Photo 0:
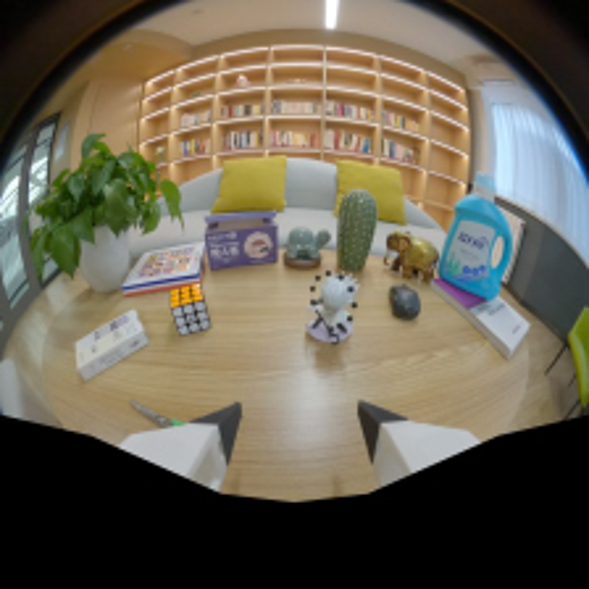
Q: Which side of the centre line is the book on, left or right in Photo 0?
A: left
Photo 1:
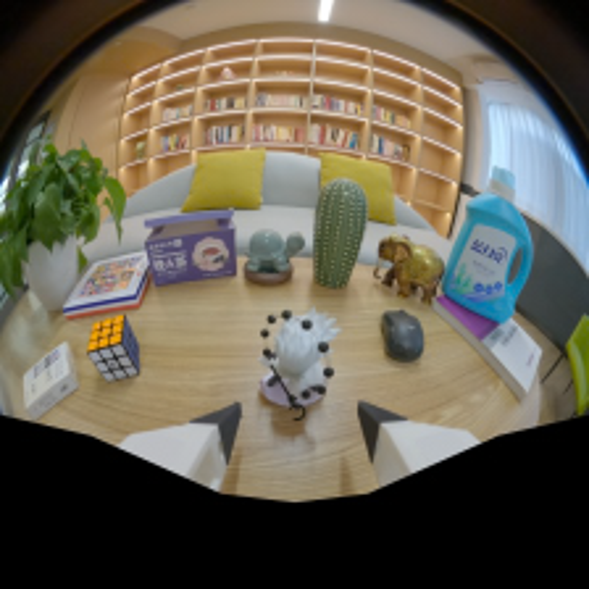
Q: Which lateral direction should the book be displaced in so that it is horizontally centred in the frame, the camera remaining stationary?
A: left
